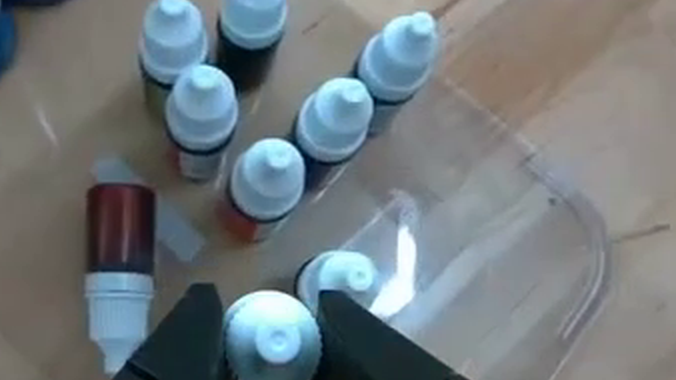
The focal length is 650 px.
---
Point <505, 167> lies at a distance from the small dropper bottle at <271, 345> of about 140 millimetres.
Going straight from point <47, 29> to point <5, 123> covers 33 millimetres.
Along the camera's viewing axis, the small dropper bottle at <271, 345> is 89 millimetres out.
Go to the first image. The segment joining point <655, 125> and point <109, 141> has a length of 174 millimetres.
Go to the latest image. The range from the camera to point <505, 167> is 212 millimetres.
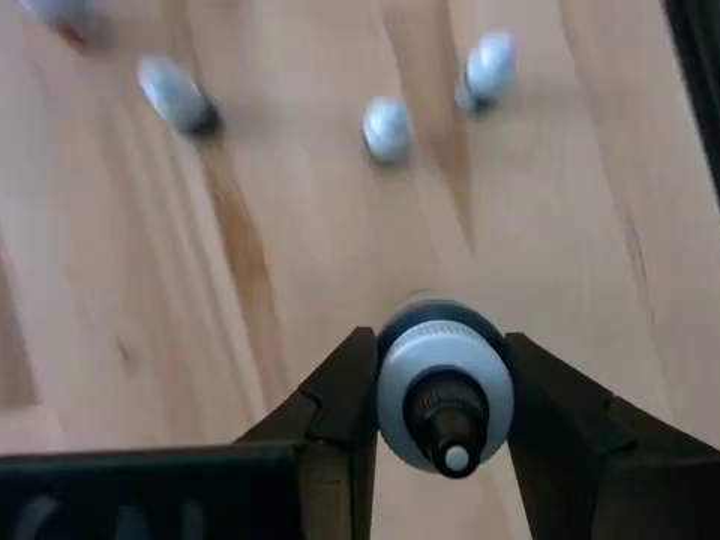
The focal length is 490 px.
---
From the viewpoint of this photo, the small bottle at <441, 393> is 82 millimetres away.
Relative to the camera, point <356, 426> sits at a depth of 69 millimetres.
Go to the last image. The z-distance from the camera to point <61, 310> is 215 millimetres.
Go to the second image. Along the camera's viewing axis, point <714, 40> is 208 millimetres out.
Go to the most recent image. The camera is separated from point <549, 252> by 210 millimetres.
